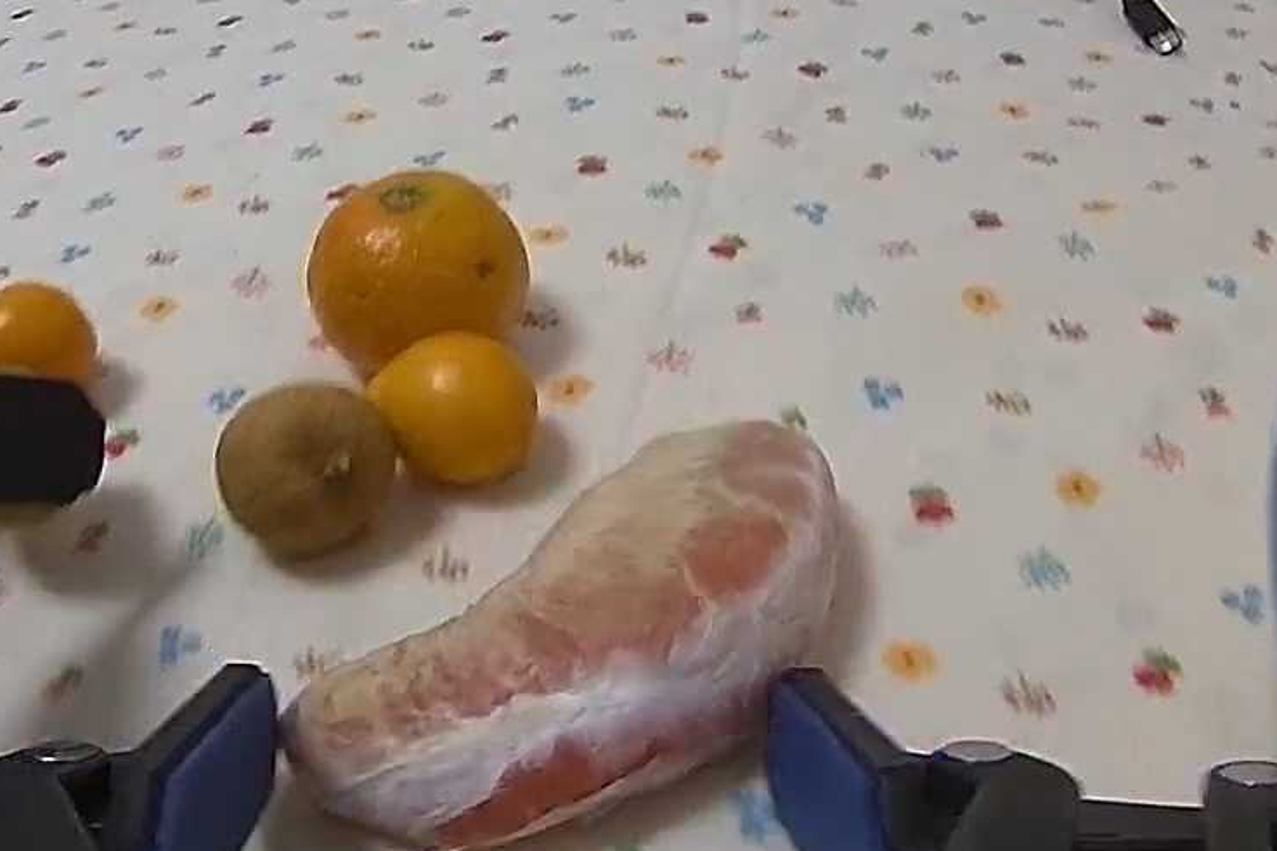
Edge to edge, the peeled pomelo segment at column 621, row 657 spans 0.030 metres.
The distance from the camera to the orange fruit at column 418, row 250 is 0.217 metres.
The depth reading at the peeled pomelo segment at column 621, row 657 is 0.135 metres.
